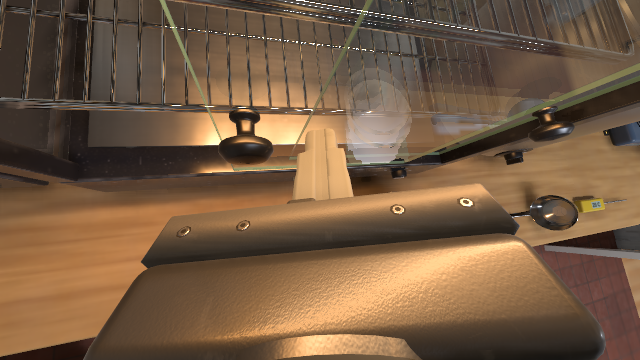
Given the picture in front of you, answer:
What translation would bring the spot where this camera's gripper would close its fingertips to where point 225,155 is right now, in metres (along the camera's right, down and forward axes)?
(-0.058, 0.012, -0.025)

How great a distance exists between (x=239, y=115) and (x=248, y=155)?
0.03 meters

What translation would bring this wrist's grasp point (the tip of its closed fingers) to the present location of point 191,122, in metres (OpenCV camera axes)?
(-0.172, -0.049, 0.137)

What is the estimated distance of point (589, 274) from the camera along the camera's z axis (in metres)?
1.89

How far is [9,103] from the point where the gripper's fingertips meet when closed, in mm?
231

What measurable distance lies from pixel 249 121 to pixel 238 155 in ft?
0.09

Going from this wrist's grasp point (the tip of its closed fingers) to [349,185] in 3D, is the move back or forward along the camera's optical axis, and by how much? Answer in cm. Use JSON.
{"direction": "back", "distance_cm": 5.8}

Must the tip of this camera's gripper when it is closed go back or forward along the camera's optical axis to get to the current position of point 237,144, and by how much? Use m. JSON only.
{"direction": "back", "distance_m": 0.031}

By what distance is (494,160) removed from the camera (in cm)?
58.0

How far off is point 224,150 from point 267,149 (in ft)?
0.08

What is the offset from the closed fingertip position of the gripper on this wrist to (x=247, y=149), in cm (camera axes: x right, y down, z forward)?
(-4.4, 0.9, -2.9)

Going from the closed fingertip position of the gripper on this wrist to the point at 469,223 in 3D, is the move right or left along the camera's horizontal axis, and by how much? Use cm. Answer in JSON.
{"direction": "right", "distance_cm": 4.1}

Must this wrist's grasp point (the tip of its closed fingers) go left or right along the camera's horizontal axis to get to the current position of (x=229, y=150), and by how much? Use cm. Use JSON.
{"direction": "left", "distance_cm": 5.5}

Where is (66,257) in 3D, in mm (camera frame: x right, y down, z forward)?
(-360, 110, 320)

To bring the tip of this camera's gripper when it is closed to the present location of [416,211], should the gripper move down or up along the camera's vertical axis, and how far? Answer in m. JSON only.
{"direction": "down", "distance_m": 0.037}

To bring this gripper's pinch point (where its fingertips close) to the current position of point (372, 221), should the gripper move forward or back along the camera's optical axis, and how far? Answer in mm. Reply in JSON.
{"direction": "back", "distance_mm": 93}

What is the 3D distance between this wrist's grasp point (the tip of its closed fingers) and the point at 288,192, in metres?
0.27

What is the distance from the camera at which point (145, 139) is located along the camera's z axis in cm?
28.0

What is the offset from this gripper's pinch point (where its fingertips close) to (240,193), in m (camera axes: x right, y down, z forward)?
(-0.142, 0.051, 0.237)

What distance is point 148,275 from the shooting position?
0.207 ft
